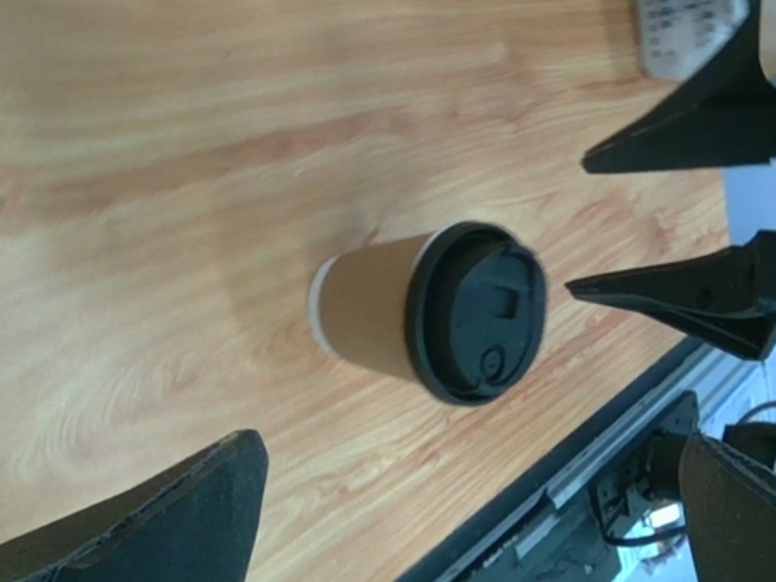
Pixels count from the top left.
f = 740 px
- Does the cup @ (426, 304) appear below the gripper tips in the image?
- No
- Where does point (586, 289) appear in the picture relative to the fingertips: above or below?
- Above
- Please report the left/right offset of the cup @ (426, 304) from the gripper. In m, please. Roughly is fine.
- 0.02 m to the left
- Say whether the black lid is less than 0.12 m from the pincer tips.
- No
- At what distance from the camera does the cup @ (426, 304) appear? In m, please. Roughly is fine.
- About 0.33 m
